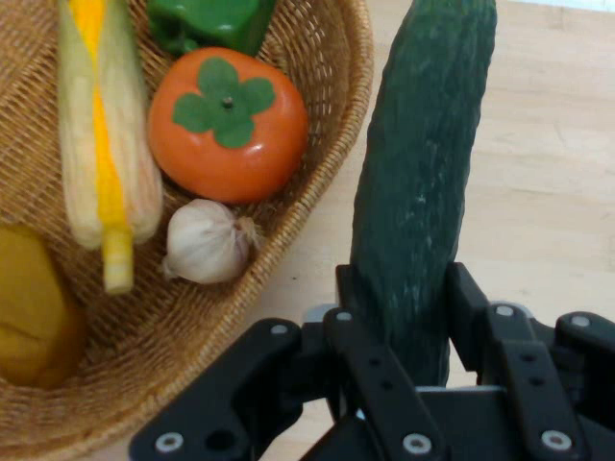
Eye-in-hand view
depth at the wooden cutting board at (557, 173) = 0.387 m
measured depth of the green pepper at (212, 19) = 0.331 m
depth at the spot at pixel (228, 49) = 0.327 m
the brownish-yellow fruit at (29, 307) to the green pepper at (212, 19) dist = 0.187 m
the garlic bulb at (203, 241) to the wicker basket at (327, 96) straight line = 0.127 m
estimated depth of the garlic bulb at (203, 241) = 0.311 m
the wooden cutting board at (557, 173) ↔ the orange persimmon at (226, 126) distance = 0.223 m
